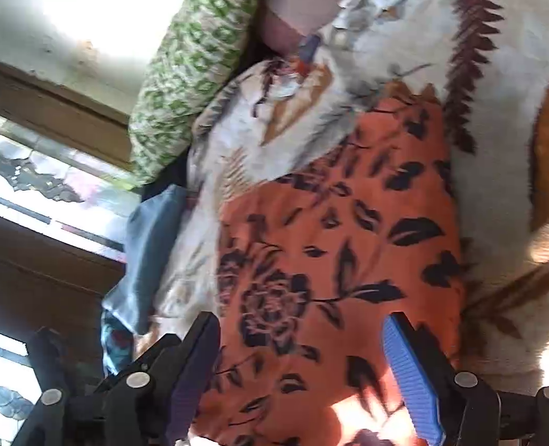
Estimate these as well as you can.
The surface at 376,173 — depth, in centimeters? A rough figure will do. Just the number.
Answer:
21
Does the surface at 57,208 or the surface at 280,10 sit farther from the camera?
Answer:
surface at 57,208
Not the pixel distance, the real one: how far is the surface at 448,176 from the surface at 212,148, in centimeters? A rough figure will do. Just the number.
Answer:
55
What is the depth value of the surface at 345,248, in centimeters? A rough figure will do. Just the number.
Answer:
21
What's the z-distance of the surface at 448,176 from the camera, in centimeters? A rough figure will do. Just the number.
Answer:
17
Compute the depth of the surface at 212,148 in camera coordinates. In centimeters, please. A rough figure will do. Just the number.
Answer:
65
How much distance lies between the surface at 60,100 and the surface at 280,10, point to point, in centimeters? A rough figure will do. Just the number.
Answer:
109
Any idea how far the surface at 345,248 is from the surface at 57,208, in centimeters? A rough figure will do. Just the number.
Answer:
120
